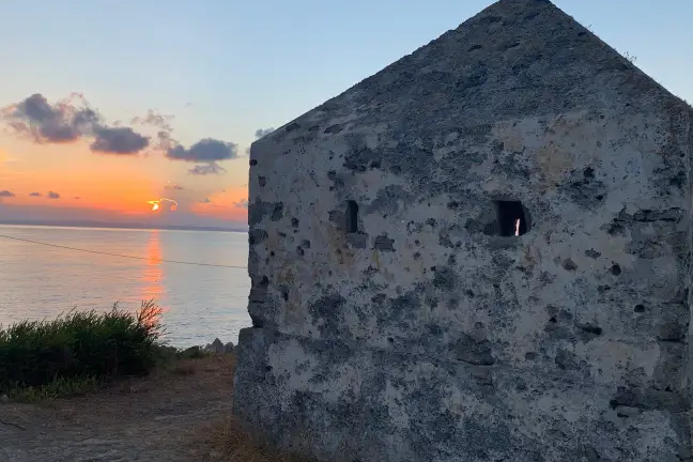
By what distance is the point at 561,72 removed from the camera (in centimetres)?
525

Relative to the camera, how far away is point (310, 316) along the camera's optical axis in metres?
6.14

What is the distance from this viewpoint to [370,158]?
5887 mm

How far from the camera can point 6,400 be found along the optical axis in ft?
27.8

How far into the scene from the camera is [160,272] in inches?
2224

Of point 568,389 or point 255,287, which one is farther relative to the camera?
point 255,287

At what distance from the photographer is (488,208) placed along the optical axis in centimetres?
523

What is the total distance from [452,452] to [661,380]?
1.67 m

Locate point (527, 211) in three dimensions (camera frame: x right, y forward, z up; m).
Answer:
(1.41, 5.08, 0.16)

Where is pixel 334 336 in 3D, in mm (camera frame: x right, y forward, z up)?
(-123, 5978, -988)

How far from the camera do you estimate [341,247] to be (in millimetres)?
6004

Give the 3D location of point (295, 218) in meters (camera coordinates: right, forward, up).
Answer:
(-0.51, 6.31, 0.12)

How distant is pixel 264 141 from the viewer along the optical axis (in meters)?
6.58

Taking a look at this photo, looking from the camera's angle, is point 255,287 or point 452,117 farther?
point 255,287

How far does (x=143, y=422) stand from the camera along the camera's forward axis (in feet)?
26.1

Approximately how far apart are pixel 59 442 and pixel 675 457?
6.11m

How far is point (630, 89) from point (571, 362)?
2.06m

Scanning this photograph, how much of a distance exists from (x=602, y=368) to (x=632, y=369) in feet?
0.63

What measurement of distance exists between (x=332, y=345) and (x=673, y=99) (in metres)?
3.42

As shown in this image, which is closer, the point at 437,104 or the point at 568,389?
the point at 568,389

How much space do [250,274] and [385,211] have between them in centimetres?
165
